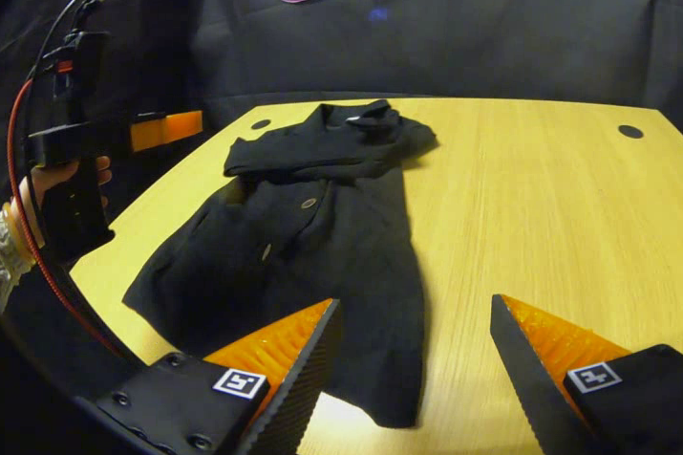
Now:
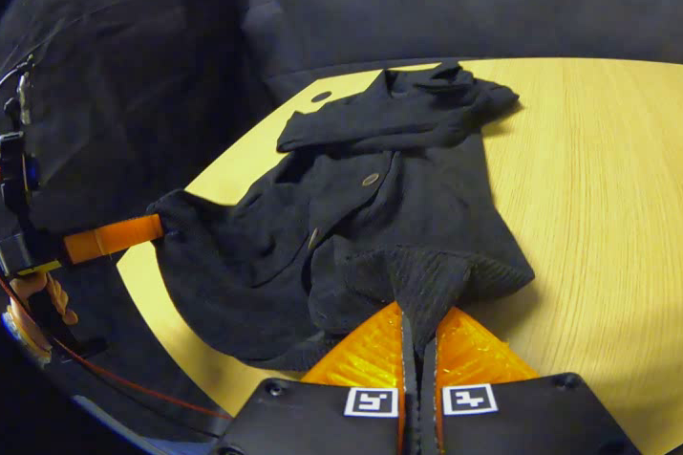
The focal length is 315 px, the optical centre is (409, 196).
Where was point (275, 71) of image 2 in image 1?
[216, 93]
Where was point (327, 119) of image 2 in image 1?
[268, 148]
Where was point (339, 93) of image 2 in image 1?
[278, 122]
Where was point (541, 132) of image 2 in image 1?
[452, 166]
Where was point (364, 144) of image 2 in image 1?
[302, 173]
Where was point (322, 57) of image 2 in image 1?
[262, 84]
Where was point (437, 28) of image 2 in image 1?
[373, 64]
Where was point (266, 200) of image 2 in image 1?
[214, 218]
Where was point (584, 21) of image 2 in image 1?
[505, 64]
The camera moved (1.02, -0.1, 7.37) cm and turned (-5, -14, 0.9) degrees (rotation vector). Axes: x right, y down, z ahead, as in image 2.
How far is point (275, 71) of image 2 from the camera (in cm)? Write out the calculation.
In image 1: (216, 93)
Lens distortion: too large to triangulate
Depth ≈ 106.3 cm
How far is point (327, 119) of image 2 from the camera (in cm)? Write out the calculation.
In image 1: (268, 148)
Lens distortion: too large to triangulate
Depth ≈ 45.5 cm
